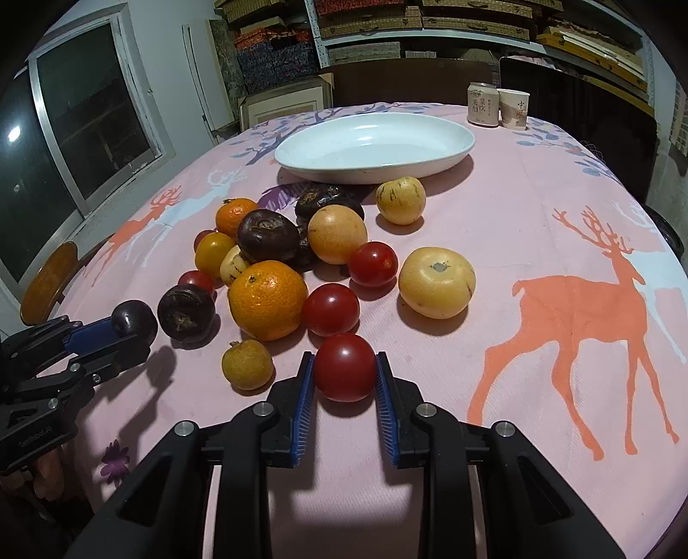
Does the red tomato at <344, 368> measure less than 2.3 inches from side to side? -> Yep.
Camera distance of the small tan fruit at <247, 364>? (in inches) -> The depth is 4.9 inches.
